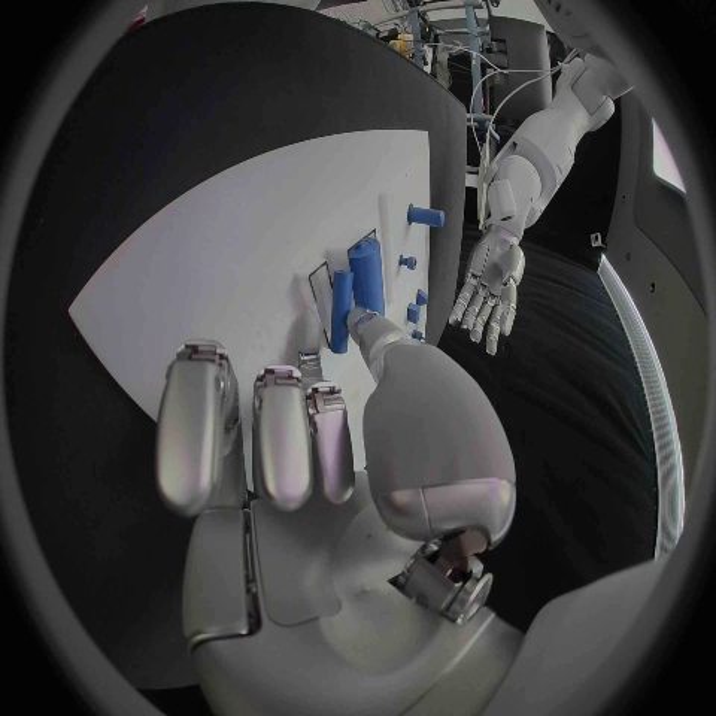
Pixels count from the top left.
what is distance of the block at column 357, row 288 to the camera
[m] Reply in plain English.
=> The depth of the block at column 357, row 288 is 0.155 metres.
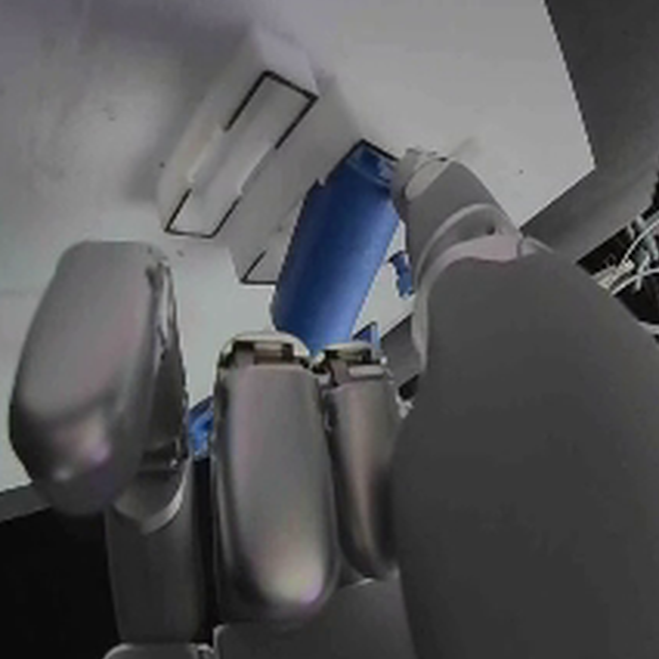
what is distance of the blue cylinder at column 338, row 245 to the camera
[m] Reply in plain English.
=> The depth of the blue cylinder at column 338, row 245 is 0.131 metres.
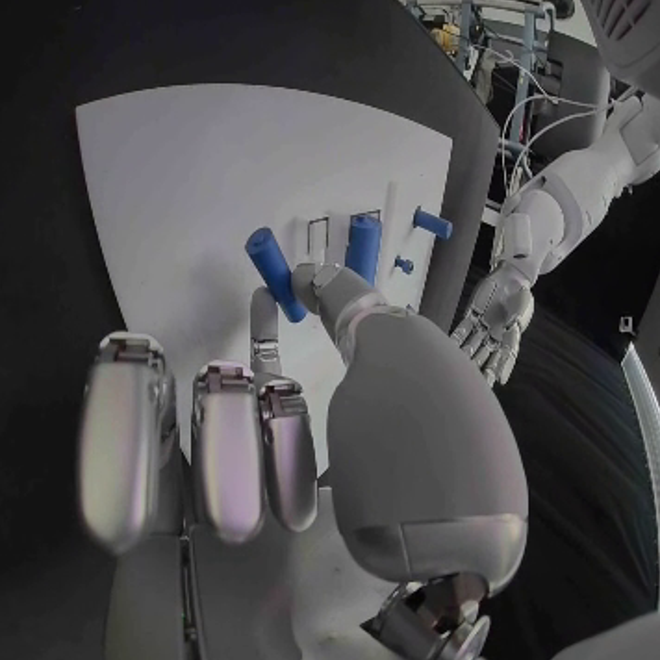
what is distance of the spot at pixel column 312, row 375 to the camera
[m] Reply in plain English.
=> The depth of the spot at pixel column 312, row 375 is 0.243 metres.
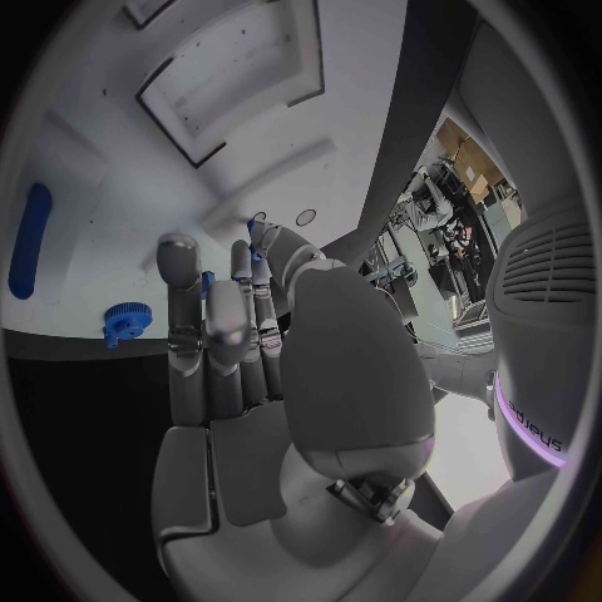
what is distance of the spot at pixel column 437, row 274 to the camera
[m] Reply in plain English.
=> The depth of the spot at pixel column 437, row 274 is 2.380 metres.
